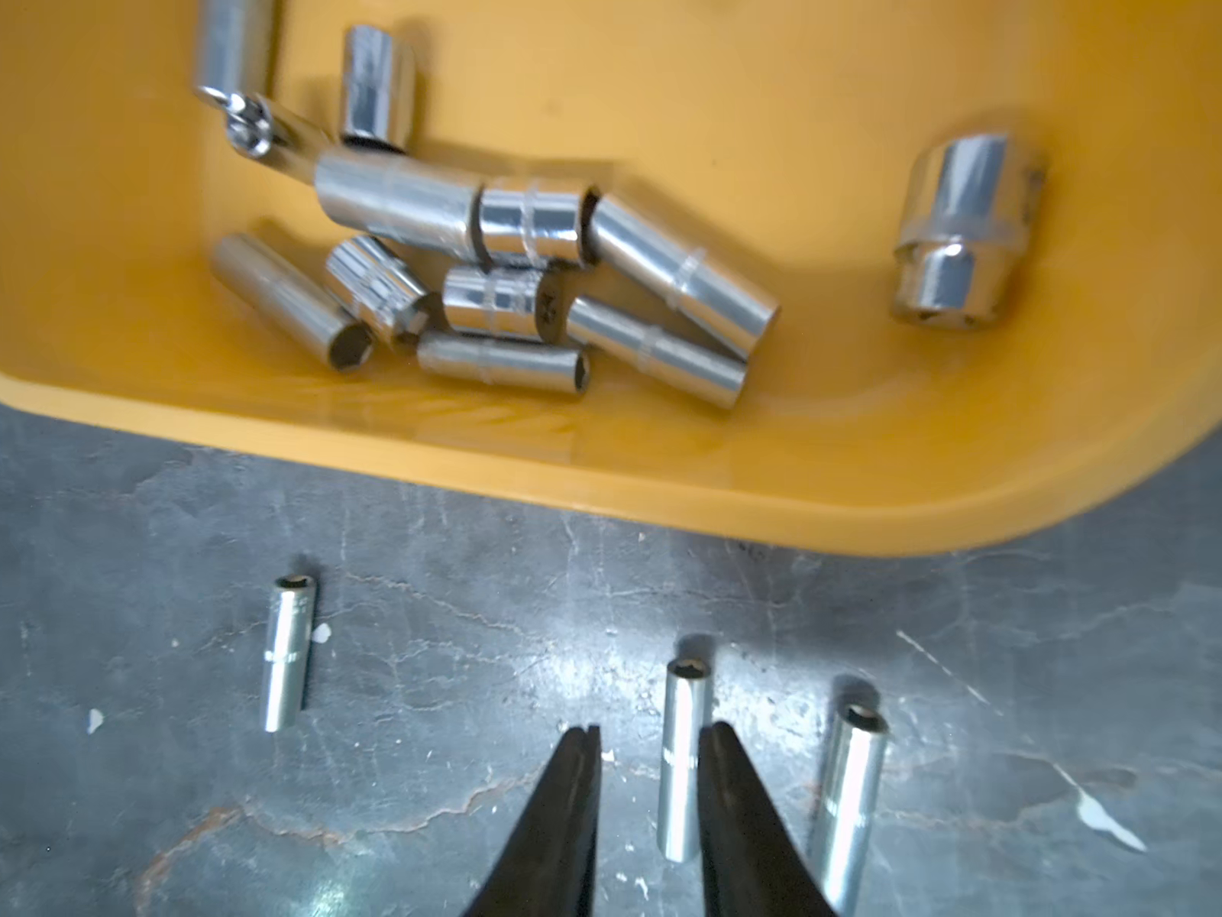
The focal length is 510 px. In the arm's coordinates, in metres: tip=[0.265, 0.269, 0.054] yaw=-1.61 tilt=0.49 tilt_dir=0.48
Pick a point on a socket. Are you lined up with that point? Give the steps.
Socket: at (682, 713)
Where the gripper would land: (689, 659)
Error right in the picture ≈ -0.001 m
Error up in the picture ≈ -0.011 m
Picture right, in the arm's axes = (cos(yaw), sin(yaw)) = (cos(-1.61), sin(-1.61)) = (-0.039, -0.999)
Picture up, in the arm's axes = (-sin(yaw), cos(yaw)) = (0.999, -0.039)
Move = error right × picture right + error up × picture up = -0.001 × (-0.039, -0.999) + (-0.011) × (0.999, -0.039) = (-0.011, 0.001) m
Goal = tip + move = (0.265, 0.269) + (-0.011, 0.001) = (0.254, 0.270) m
Distance to move = √((-0.011)² + 0.001²) = 0.011 m
Lined up (within 0.02 m)? 0.011 < 0.02, so yes
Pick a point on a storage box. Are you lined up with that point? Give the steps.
Storage box: at (641, 485)
Where the gripper would land: (689, 659)
Error right in the picture ≈ 0.004 m
Error up in the picture ≈ 0.048 m
Picture right, in the arm's axes = (cos(yaw), sin(yaw)) = (cos(-1.61), sin(-1.61)) = (-0.039, -0.999)
Picture up, in the arm's axes = (-sin(yaw), cos(yaw)) = (0.999, -0.039)
Move = error right × picture right + error up × picture up = 0.004 × (-0.039, -0.999) + 0.048 × (0.999, -0.039) = (0.048, -0.006) m
Goal = tip + move = (0.265, 0.269) + (0.048, -0.006) = (0.313, 0.263) m
Distance to move = √(0.048² + (-0.006)²) = 0.048 m
Lined up (within 0.02 m)? 0.048 ≥ 0.02, so no
